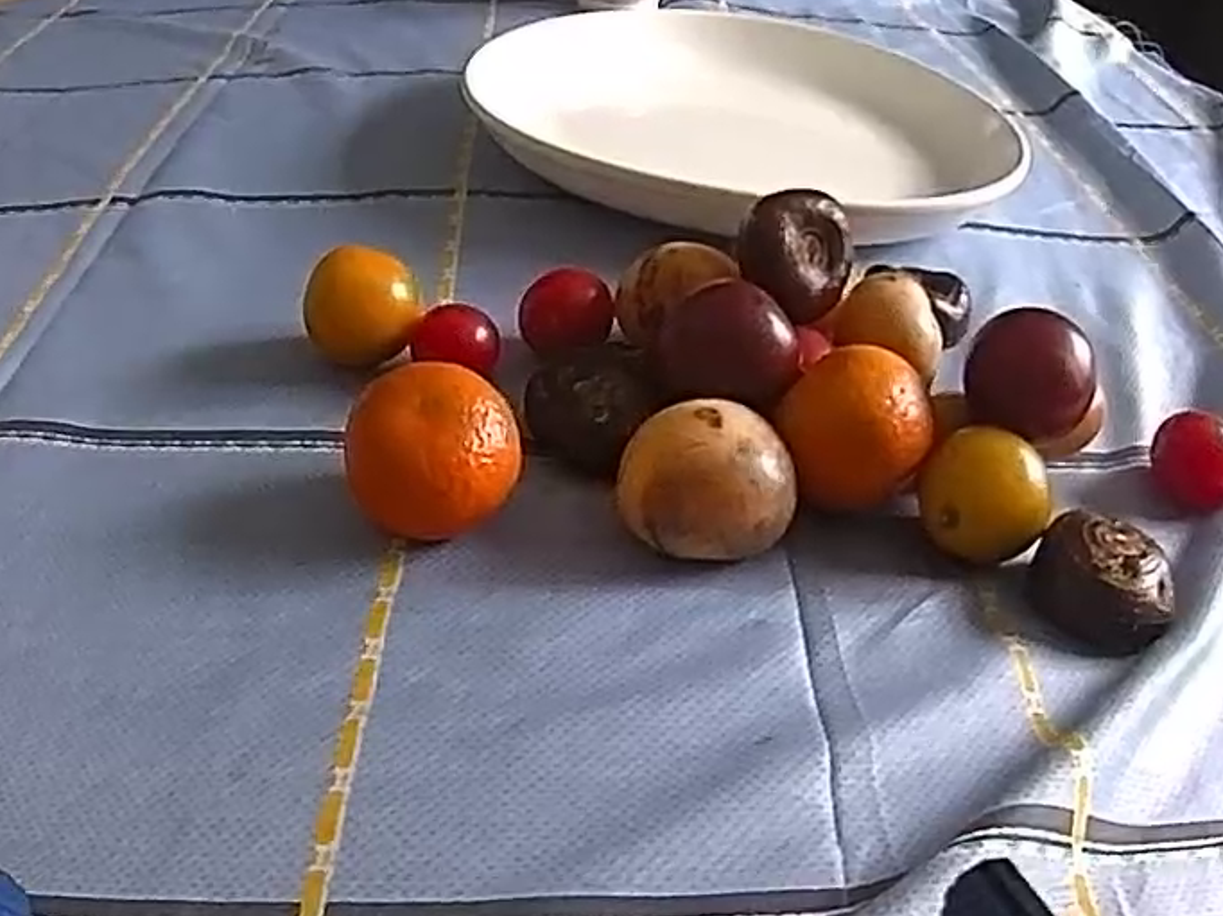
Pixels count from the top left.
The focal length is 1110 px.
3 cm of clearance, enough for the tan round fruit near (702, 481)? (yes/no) No.
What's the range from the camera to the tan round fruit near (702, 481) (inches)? Estimated at 10.5 in.
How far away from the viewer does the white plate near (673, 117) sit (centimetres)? Looks like 50.1 cm.
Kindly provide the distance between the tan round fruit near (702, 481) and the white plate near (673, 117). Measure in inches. Around 12.2 in, point to point.
